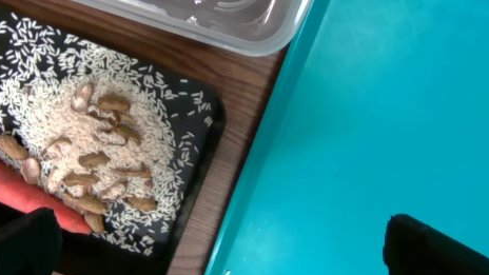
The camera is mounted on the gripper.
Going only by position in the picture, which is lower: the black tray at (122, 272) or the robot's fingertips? the black tray at (122, 272)
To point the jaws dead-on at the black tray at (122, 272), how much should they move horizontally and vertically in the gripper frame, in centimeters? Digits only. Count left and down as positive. (8.7, 18.6)
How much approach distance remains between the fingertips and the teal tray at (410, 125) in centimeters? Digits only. 15.6
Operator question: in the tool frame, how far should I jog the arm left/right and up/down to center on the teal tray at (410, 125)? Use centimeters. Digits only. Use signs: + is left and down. (-14.2, 5.5)
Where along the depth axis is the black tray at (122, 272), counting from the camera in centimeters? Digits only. 29.4
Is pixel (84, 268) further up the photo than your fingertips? no
